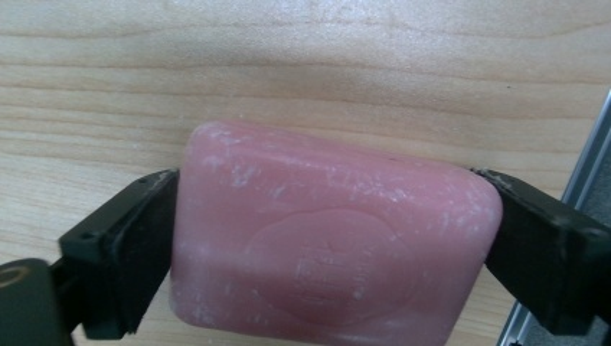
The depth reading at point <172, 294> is 73 mm.
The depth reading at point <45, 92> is 89 mm.
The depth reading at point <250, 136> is 66 mm.
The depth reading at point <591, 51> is 89 mm.
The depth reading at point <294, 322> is 71 mm.
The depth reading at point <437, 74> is 90 mm.
